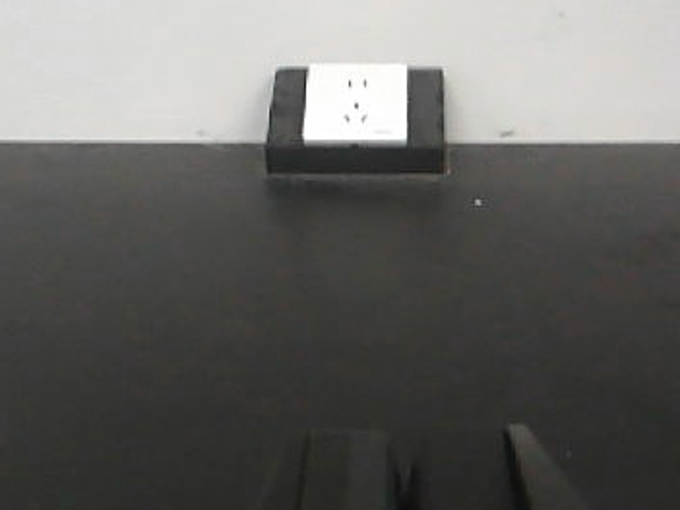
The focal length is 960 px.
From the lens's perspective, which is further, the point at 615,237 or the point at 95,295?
the point at 615,237

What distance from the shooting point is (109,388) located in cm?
49.3

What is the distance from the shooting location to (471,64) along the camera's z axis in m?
0.823

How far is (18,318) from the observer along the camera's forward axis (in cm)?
56.8

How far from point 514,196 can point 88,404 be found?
37.2 centimetres

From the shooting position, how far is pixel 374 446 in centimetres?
10.9

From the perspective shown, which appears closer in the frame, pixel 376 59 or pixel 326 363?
pixel 326 363

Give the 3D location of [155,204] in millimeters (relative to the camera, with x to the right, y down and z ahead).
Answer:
(-138, -38, 730)

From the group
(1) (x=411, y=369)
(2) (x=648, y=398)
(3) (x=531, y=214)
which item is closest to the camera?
(2) (x=648, y=398)

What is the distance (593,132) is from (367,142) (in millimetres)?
216

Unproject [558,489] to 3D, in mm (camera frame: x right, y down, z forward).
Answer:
(23, 25, 100)

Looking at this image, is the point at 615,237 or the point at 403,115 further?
the point at 403,115

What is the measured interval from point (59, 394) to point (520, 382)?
0.760ft

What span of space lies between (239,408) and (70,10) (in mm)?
495

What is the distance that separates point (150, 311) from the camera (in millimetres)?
570

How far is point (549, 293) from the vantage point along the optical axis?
1.870ft

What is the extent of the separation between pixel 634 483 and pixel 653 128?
0.500 metres

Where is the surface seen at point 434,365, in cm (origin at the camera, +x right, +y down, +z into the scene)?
(5.0, 5.8, 49.9)

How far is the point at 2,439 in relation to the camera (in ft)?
1.496

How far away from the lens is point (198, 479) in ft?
1.383

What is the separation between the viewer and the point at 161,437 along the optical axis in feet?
1.482

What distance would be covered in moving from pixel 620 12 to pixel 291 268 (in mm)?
384

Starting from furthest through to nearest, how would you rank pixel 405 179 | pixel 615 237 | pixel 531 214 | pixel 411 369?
pixel 405 179, pixel 531 214, pixel 615 237, pixel 411 369
